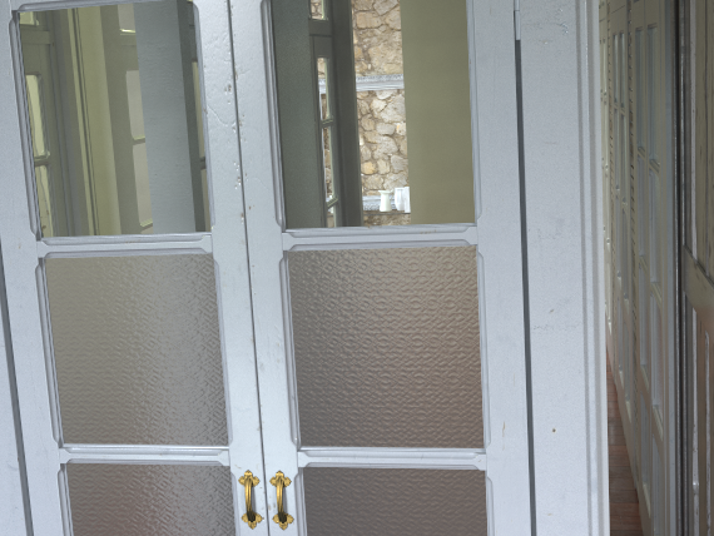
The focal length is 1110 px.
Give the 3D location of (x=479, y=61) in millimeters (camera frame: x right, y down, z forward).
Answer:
(214, -363, 1965)

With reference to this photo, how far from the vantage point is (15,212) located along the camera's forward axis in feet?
7.11

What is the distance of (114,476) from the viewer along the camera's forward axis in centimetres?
226

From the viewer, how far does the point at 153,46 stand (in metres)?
2.07

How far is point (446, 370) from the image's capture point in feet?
6.88

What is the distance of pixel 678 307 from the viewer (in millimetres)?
2993

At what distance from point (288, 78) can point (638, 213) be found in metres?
2.54

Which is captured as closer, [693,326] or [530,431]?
[530,431]

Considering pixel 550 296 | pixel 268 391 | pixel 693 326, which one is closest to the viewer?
pixel 550 296

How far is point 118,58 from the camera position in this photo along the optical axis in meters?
2.09

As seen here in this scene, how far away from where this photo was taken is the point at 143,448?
223 centimetres

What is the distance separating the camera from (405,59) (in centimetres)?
200

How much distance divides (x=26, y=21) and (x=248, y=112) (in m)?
0.48

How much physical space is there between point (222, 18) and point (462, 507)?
1.03 metres

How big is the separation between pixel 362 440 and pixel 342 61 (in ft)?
2.37

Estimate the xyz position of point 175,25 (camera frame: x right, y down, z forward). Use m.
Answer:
(-0.34, -0.45, 2.06)

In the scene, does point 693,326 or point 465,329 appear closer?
point 465,329

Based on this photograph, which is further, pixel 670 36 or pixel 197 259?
pixel 670 36

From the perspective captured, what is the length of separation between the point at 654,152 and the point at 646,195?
22 centimetres

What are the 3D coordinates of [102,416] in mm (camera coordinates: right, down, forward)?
(-519, 302, 2235)

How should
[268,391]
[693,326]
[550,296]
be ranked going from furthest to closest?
1. [693,326]
2. [268,391]
3. [550,296]

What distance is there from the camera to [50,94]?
2124mm

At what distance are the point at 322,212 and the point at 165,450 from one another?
586mm
